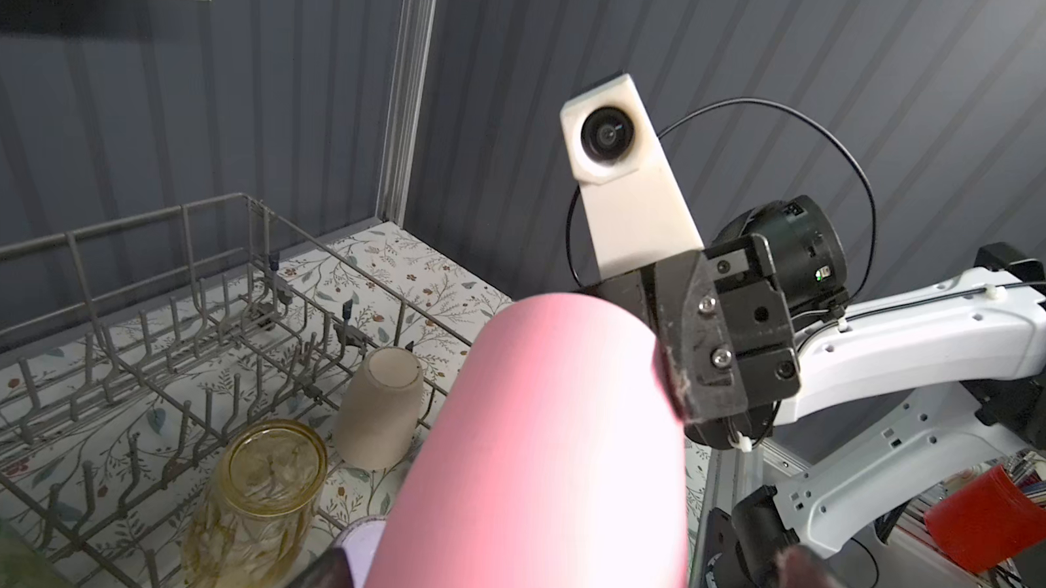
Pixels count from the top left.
How far should the jaws open to grab the beige cup? Tell me briefly. From the image, the width of the beige cup is estimated at 6.8 cm.
Estimate, in the real 3D scene, the distance from the beige cup at [380, 408] to the dish rack at [149, 383]. Tell me briefly. From the beige cup at [380, 408] to the dish rack at [149, 383] it is 27.2 cm.
What's the z-distance of the dish rack at [149, 383] from the camera? Tell me briefly. Relative to the camera, the dish rack at [149, 383] sits at a depth of 45.7 cm.
